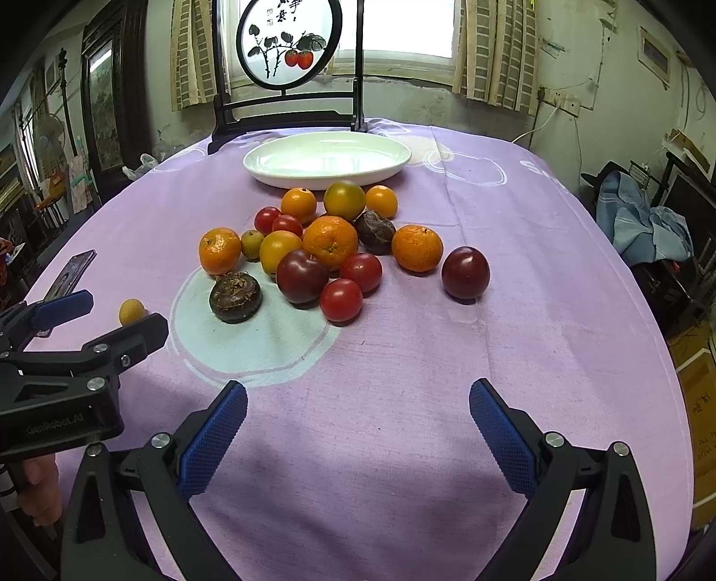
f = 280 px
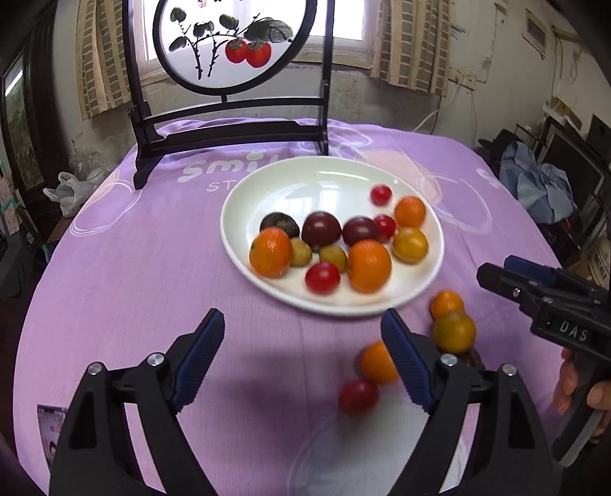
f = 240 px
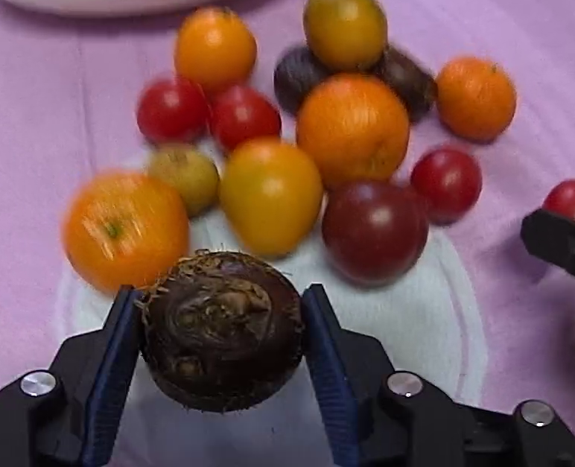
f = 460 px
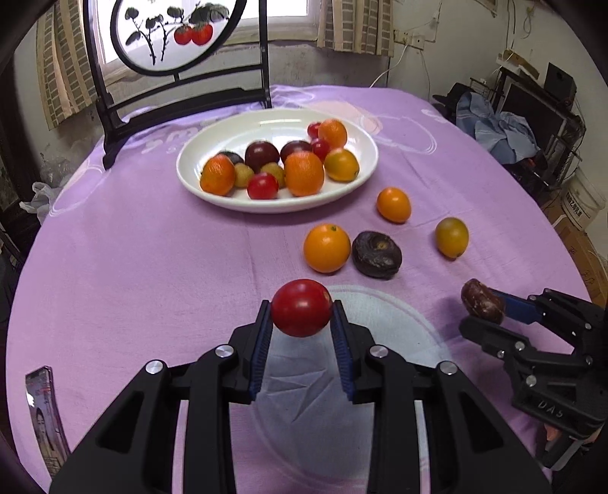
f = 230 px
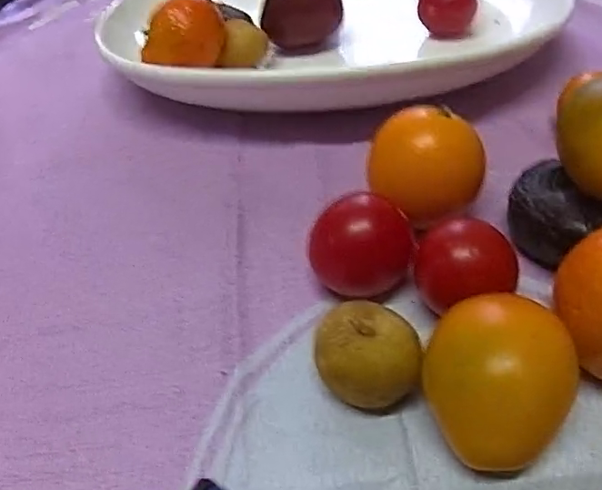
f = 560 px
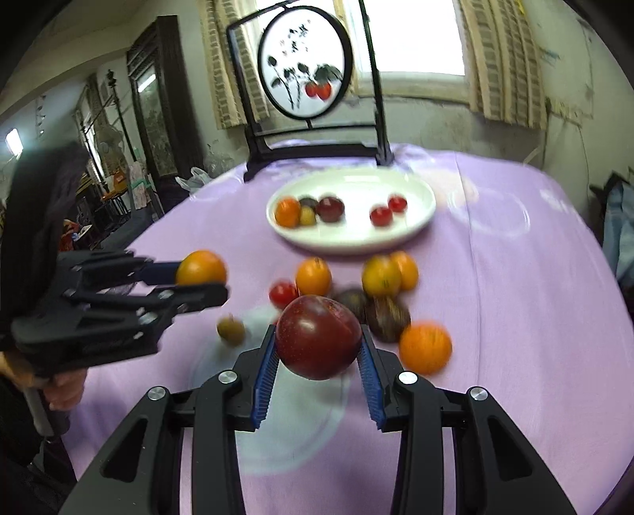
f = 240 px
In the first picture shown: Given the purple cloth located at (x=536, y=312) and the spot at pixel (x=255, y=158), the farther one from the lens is the spot at pixel (x=255, y=158).
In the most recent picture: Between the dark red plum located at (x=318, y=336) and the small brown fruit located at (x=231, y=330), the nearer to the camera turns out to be the dark red plum.
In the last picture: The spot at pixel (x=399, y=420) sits 62 mm from the camera.
